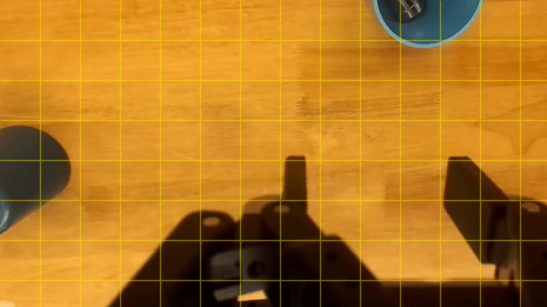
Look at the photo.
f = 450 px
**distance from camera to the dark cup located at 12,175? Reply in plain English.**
About 14in from the camera.

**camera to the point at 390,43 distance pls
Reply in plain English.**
Estimated at 15in.

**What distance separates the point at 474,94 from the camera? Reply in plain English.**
16in, roughly.

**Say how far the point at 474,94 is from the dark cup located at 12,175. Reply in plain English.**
Somewhere around 16in.

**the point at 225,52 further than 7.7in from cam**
yes

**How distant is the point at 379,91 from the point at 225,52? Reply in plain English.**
Just about 6in.

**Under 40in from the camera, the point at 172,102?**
yes

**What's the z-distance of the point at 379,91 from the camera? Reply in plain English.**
I'd estimate 16in.

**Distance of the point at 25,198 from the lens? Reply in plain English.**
Estimated at 14in.

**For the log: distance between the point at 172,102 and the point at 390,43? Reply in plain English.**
Best guess: 8in.

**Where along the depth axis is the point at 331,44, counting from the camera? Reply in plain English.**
Approximately 15in.

